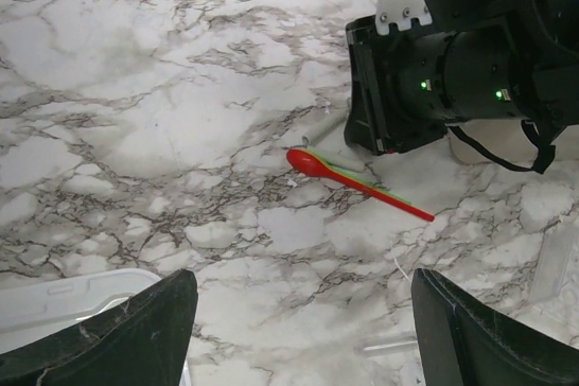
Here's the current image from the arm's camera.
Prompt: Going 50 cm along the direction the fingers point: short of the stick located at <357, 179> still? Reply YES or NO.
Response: NO

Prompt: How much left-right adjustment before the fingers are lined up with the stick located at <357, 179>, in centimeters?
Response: Right 3.5 cm

